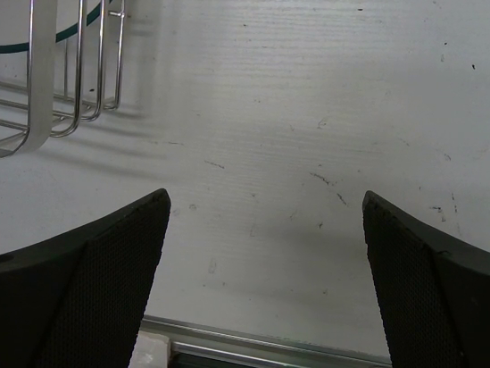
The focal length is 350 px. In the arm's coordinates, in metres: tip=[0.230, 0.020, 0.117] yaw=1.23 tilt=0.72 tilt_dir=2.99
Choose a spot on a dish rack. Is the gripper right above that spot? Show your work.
Dish rack: at (42, 111)
Where the gripper would land: (295, 155)
Error right in the image: about -0.105 m
Error up in the image: about 0.036 m
Image right, in the arm's axes = (cos(yaw), sin(yaw)) = (cos(1.23), sin(1.23)) = (0.334, 0.942)
Image up, in the arm's axes = (-sin(yaw), cos(yaw)) = (-0.942, 0.334)
Move = error right * image right + error up * image up = -0.105 * (0.334, 0.942) + 0.036 * (-0.942, 0.334) = (-0.069, -0.087) m
Target = tip + move = (0.230, 0.020) + (-0.069, -0.087) = (0.161, -0.067) m
Distance to move = sqrt((-0.069)^2 + (-0.087)^2) = 0.111 m
Lined up (within 0.02 m)? 0.111 >= 0.02, so no
